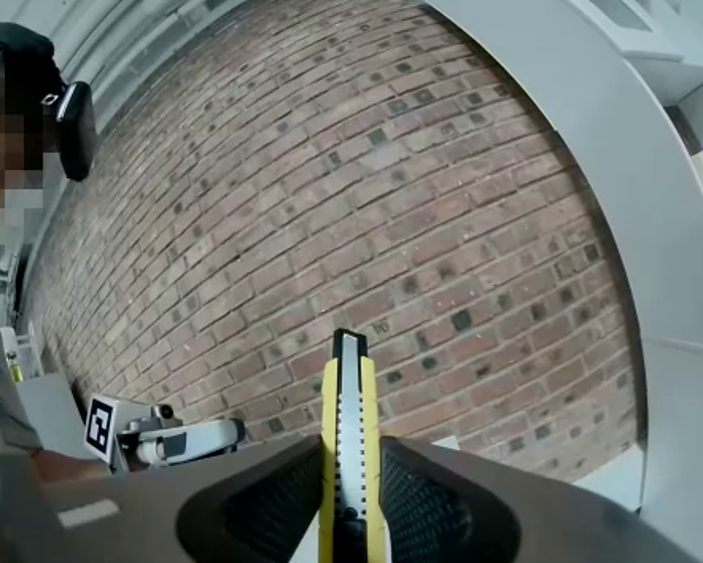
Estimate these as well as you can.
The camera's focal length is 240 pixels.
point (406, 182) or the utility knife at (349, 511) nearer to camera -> The utility knife at (349, 511)
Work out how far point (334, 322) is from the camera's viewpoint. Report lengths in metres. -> 0.540 m
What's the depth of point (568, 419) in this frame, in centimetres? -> 41.3 cm
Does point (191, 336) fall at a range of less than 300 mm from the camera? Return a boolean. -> False
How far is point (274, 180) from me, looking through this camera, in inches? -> 23.4 in
